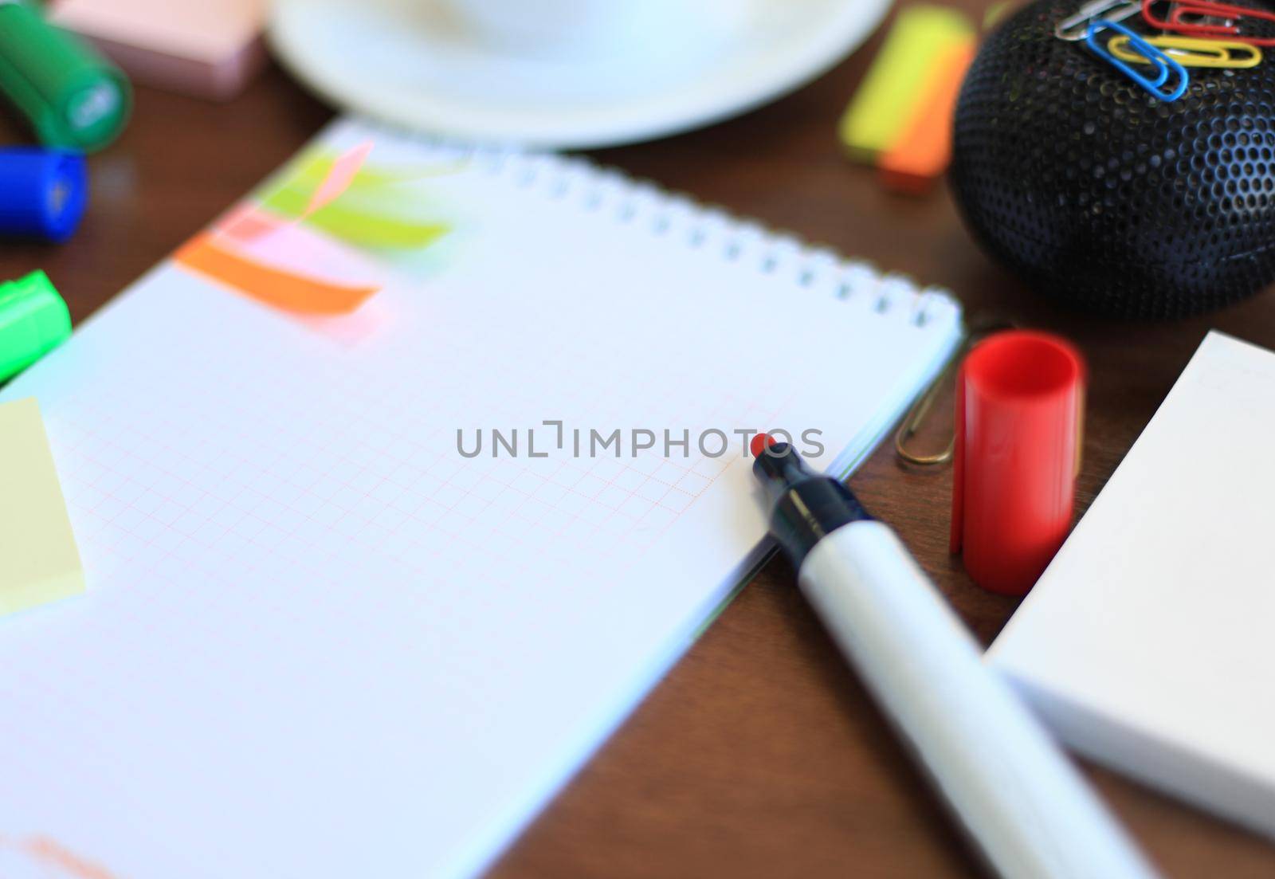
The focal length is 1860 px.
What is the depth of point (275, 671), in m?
0.30
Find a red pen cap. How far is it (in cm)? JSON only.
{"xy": [1015, 456], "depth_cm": 29.3}
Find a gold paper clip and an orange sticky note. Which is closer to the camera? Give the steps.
Gold paper clip: at (1192, 51), depth ~ 32.6 cm
Orange sticky note: at (268, 278), depth ~ 36.9 cm
Compare the depths: 32.6 < 36.9
Closer to the camera: gold paper clip
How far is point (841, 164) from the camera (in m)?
0.40
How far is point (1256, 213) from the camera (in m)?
0.32
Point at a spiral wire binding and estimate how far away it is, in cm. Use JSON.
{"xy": [688, 222], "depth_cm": 37.0}
